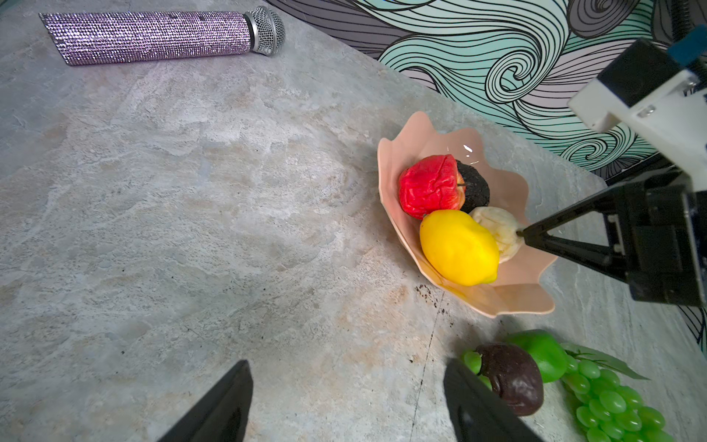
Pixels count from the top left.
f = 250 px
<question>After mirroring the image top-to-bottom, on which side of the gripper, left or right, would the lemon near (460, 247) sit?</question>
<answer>right</answer>
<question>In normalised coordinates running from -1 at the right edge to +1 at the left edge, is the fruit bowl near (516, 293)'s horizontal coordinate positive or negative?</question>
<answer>negative</answer>
